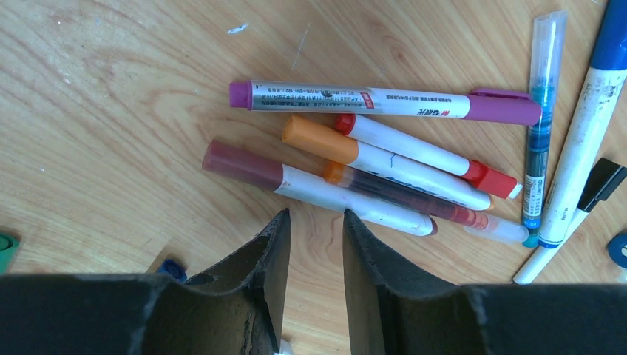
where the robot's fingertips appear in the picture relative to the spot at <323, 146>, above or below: below
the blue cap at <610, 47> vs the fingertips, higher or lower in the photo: higher
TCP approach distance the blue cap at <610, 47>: 5.8 cm
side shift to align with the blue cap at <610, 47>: 13.3 cm right
